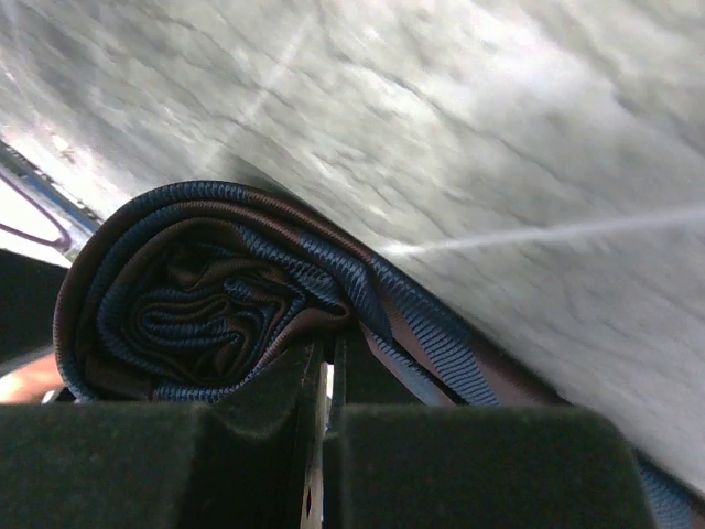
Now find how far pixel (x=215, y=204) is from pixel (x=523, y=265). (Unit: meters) My estimate is 0.074 meters.
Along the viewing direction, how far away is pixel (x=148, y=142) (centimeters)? Looks like 14.8 centimeters.
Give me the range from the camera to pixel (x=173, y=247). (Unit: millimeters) About 124 millimeters.
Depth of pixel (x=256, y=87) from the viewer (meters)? Its depth is about 0.085 meters.
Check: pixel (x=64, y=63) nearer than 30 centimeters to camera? yes
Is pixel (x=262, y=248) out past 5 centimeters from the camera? yes
